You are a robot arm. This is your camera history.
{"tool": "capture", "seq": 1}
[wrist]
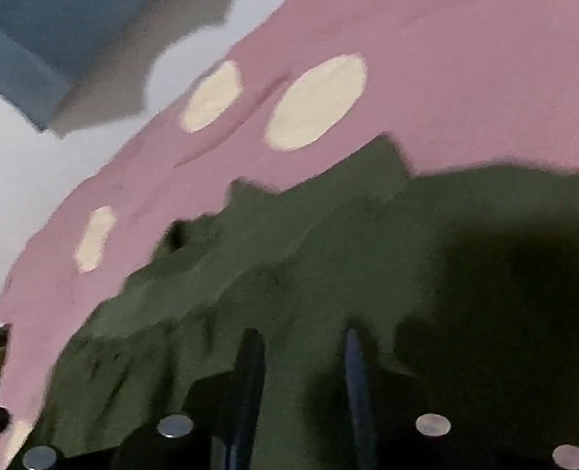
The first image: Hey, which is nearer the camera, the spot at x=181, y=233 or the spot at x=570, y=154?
The spot at x=570, y=154 is closer to the camera.

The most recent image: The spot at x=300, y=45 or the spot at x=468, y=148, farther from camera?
The spot at x=300, y=45, it's more distant.

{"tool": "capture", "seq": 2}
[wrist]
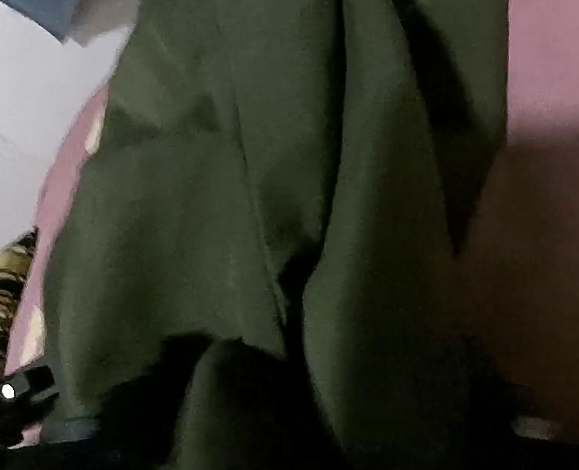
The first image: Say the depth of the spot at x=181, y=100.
Somewhere near 0.592 meters.

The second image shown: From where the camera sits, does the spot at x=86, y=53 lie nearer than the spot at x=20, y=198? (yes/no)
yes

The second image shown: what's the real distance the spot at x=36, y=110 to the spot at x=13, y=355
The distance is about 0.746 meters.

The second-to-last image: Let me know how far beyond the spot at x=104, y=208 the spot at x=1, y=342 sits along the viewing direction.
0.172 meters more distance.

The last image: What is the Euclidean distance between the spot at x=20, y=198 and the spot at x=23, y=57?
Just about 0.468 meters.

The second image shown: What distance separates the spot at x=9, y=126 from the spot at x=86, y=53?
Around 0.491 meters, point to point.

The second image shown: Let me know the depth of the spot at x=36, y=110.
1.111 meters, roughly.

